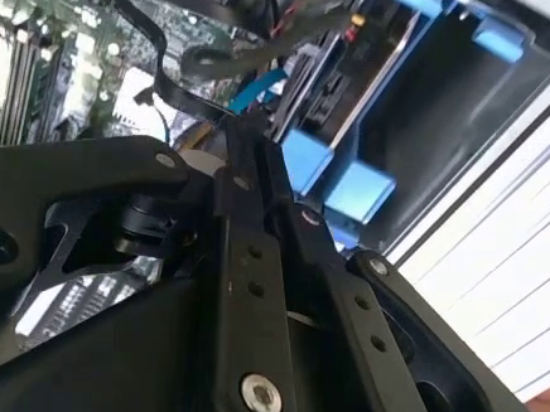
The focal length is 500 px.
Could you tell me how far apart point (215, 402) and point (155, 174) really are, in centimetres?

About 5.6 centimetres apart.

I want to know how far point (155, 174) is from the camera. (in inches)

Roughly 4.2 inches from the viewpoint.

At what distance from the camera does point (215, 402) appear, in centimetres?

Around 6.3 centimetres.

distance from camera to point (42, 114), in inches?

Maybe 14.8 inches.

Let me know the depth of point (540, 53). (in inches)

Roughly 6.9 inches.

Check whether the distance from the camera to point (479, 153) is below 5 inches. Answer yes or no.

no

